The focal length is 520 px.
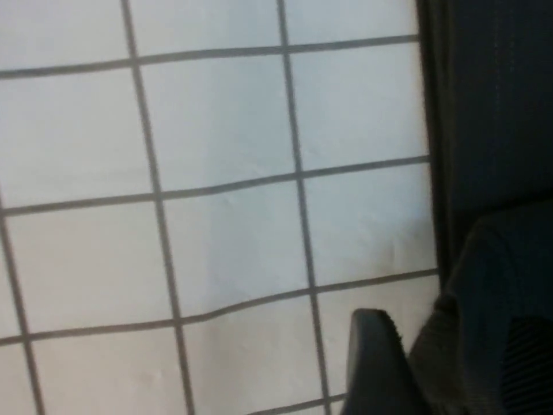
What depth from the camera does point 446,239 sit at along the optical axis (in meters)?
0.18

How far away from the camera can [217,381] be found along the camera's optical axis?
0.546 ft

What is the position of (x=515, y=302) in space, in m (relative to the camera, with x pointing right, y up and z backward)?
(0.080, -0.032, -0.178)

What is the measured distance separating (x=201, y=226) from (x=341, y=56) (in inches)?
2.61

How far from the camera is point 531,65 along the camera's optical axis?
0.17 m

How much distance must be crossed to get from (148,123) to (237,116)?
26mm

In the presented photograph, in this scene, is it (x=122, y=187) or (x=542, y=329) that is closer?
(x=542, y=329)

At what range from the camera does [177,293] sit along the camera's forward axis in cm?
15.8

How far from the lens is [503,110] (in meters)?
0.17

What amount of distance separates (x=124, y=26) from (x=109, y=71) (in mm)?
13

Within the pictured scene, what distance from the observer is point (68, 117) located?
146mm

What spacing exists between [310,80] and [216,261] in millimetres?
62

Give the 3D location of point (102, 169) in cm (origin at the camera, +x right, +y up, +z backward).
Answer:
(-5.0, 1.1, -14.9)

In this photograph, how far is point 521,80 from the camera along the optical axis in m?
0.17

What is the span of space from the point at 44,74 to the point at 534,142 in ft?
0.51

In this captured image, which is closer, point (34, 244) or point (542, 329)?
point (542, 329)

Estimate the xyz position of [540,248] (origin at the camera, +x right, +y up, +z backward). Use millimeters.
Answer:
(89, -14, -180)

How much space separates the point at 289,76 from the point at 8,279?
4.01 inches

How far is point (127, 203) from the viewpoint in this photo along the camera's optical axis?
15.1cm

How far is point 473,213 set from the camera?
178mm
